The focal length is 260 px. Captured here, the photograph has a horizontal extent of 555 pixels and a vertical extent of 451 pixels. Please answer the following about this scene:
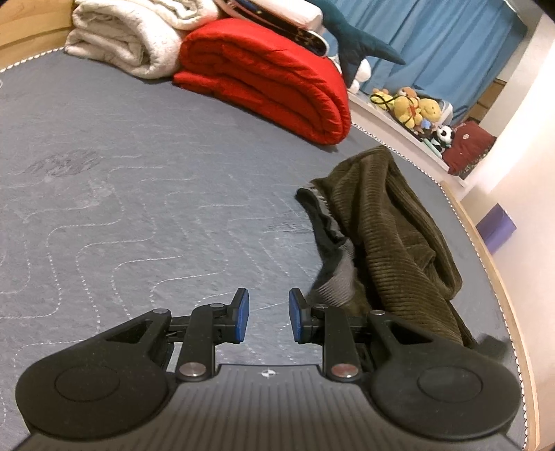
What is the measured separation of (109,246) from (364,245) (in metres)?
0.386

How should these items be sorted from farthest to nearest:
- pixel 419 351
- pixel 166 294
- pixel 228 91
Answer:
pixel 228 91
pixel 166 294
pixel 419 351

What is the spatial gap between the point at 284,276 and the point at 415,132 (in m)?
1.469

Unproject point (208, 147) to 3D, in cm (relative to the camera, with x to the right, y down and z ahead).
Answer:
(-13.2, -17.8, 51.9)

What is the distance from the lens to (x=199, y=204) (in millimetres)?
395

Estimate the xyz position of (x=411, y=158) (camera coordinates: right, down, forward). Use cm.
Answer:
(79.8, -41.5, 128.2)

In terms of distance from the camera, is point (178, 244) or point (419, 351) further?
point (178, 244)

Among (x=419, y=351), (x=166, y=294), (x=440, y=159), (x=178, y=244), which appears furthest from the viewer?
(x=440, y=159)

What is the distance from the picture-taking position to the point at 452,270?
0.417 metres

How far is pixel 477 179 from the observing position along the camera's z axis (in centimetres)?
124.4

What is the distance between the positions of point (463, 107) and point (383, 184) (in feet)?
6.181

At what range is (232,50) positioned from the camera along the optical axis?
0.593 m

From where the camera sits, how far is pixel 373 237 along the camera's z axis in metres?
0.403

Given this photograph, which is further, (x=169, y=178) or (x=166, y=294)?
(x=169, y=178)

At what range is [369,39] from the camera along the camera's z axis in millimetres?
659

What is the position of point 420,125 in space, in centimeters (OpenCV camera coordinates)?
(89.3, -63.1, 127.3)

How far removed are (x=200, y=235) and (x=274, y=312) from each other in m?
0.146

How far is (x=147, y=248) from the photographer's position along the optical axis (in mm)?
302

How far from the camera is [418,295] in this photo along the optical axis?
34.1 cm

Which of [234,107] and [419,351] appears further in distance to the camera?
[234,107]

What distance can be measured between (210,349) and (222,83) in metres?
0.791

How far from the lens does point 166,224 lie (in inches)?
13.42

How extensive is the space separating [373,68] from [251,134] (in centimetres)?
148.0
